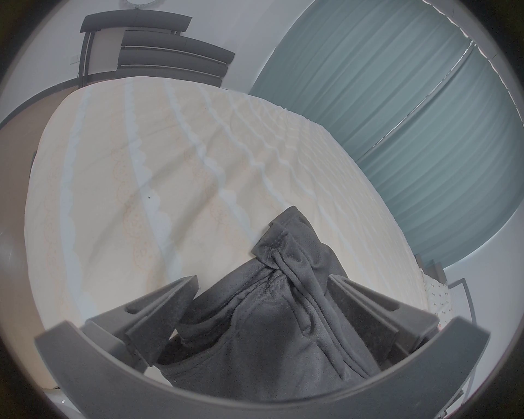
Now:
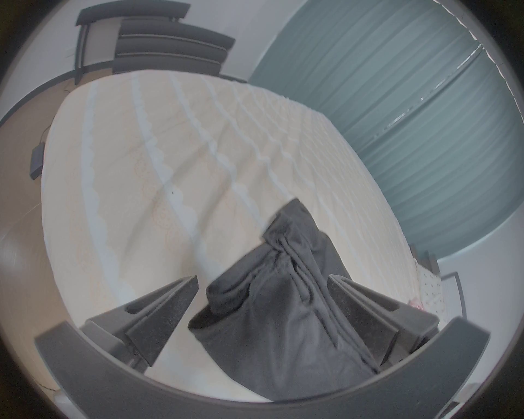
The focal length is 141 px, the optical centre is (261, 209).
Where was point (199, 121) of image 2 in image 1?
[189, 125]
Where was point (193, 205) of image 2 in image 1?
[170, 211]
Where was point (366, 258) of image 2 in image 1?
[373, 272]
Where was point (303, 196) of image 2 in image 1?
[302, 205]
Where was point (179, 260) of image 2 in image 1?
[147, 275]
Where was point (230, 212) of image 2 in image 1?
[214, 222]
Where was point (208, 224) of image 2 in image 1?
[186, 234]
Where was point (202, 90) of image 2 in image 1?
[196, 96]
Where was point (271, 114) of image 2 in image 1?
[268, 122]
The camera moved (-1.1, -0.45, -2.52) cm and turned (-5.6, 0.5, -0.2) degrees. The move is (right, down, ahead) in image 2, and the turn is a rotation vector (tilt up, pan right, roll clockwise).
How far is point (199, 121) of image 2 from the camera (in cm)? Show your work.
In image 1: (189, 125)
Lens distortion: too large to triangulate
Depth by eye: about 19.3 cm
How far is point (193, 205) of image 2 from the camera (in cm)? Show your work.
In image 1: (170, 211)
Lens distortion: too large to triangulate
Depth by eye: about 13.2 cm
